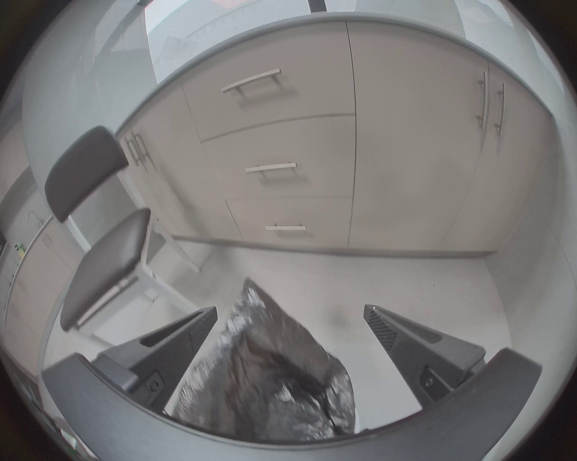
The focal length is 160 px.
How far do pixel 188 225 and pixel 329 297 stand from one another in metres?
0.773

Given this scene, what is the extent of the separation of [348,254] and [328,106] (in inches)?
23.20

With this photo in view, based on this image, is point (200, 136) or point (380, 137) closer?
point (380, 137)

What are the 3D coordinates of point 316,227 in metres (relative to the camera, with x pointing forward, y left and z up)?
(0.549, -0.099, 0.010)

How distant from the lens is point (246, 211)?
0.577 metres

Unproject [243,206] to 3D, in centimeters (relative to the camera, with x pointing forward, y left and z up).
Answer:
(56.2, 16.5, 8.9)

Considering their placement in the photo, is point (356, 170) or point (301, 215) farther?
point (301, 215)

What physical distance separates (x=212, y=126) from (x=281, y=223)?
393 mm

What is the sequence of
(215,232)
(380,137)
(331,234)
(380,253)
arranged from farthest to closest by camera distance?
1. (215,232)
2. (380,253)
3. (331,234)
4. (380,137)

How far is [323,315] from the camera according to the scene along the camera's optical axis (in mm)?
512

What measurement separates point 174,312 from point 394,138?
1.046m

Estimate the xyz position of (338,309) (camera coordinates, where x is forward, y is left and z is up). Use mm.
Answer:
(516, -184, -286)

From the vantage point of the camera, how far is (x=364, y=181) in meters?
0.389

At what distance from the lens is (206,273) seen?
747 millimetres

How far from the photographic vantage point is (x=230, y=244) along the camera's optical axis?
873 millimetres

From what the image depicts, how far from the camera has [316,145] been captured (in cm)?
35.8

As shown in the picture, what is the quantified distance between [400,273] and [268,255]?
616 mm

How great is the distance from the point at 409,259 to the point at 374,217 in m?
0.354

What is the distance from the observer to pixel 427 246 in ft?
1.534

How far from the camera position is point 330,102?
28.0 cm

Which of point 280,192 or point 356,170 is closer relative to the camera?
point 356,170

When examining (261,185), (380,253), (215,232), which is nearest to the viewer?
(261,185)

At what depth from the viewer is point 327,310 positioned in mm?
521
